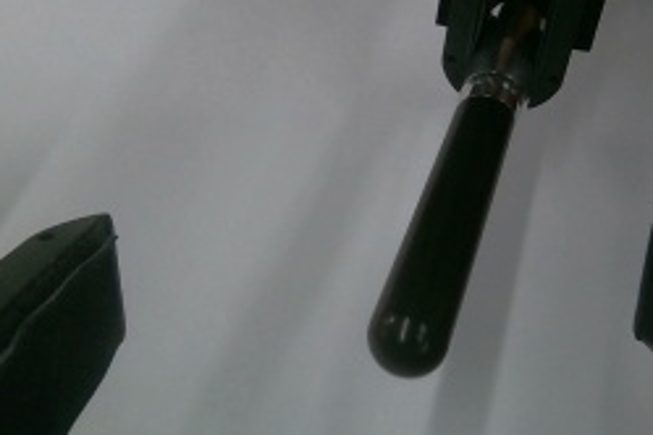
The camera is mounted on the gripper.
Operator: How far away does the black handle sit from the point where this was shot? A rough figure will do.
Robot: 0.12 metres
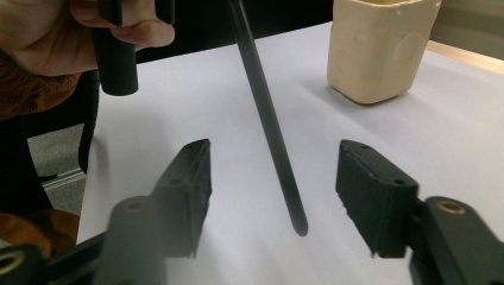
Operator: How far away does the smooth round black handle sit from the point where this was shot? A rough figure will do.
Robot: 0.17 metres
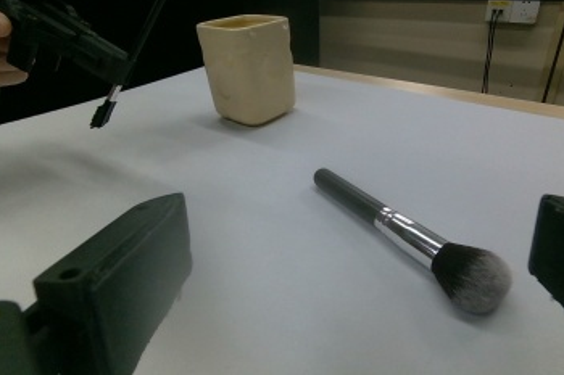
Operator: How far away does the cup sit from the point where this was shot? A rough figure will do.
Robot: 0.35 metres
